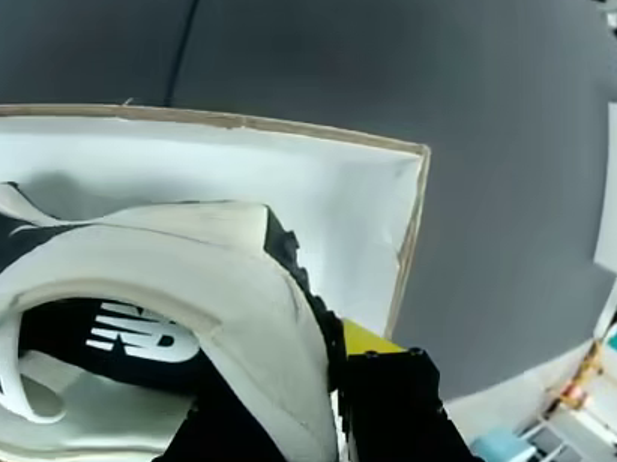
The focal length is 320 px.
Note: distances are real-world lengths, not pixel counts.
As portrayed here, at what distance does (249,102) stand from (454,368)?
39.0cm

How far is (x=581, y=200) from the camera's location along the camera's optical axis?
353 millimetres

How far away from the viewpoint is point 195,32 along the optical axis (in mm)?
175

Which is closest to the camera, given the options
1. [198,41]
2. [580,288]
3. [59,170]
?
[59,170]

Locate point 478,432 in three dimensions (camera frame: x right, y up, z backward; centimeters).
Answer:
(154.7, -195.3, -222.7)

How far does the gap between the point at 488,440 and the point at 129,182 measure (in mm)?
3436

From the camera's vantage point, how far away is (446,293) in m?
0.31

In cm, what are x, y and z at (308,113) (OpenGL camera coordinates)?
(0.0, 8.3, -21.4)

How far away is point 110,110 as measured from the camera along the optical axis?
0.557ft

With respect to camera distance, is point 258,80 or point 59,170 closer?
point 59,170

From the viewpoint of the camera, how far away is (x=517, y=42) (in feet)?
0.79

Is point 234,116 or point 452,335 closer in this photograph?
point 234,116

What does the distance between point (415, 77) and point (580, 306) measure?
608mm

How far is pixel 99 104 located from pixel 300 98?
0.473 feet

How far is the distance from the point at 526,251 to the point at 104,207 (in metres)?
0.43

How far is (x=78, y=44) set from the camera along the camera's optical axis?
0.496ft

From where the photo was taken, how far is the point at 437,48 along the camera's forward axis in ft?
0.73

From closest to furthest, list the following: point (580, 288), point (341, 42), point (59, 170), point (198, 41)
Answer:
point (59, 170)
point (198, 41)
point (341, 42)
point (580, 288)

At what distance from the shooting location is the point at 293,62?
19.9cm

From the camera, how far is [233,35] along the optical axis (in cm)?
18.2

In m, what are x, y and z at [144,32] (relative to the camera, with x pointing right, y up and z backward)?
(-0.115, 0.132, -0.164)

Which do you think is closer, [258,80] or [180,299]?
[180,299]

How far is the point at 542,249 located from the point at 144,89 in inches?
18.83
